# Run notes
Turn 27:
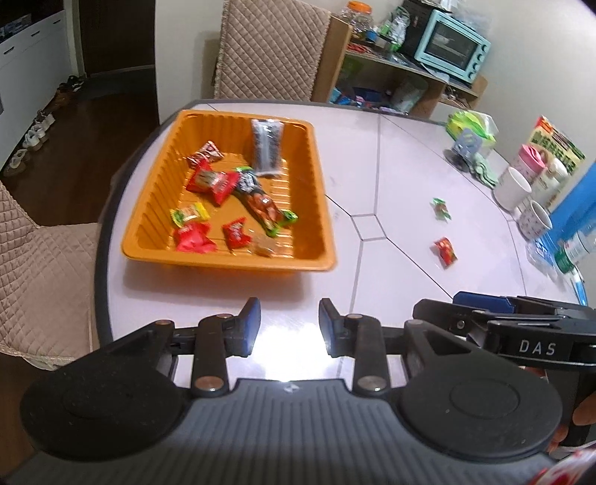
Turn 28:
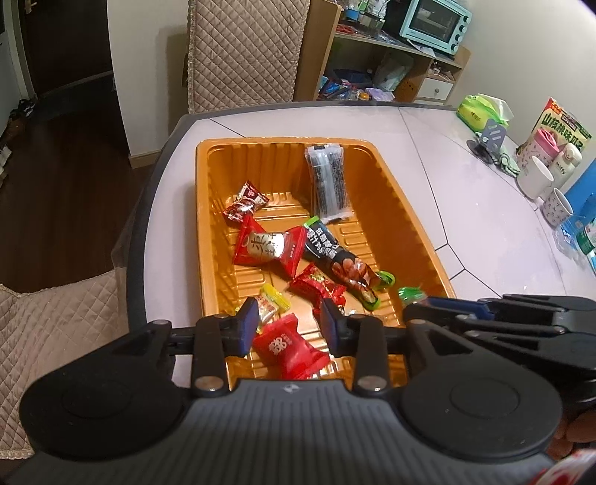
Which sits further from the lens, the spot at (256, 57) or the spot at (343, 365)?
the spot at (256, 57)
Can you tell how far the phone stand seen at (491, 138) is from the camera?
approximately 50.3 cm
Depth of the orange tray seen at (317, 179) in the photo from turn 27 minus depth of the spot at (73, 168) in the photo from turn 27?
approximately -94.3 cm
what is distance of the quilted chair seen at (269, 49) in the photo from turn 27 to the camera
approximately 95.6 cm
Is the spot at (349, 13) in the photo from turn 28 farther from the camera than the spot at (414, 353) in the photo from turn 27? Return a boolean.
true
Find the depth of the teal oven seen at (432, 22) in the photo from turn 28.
approximately 90.6 cm
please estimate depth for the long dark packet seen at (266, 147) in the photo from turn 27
approximately 40.6 cm
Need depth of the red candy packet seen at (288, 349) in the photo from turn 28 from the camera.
approximately 20.6 cm
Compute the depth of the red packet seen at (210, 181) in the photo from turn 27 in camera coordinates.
approximately 36.0 cm
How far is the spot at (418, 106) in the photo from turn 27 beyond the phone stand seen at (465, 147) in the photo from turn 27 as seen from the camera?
approximately 68.2 cm
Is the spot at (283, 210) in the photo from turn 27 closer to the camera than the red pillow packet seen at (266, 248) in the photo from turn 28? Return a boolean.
false
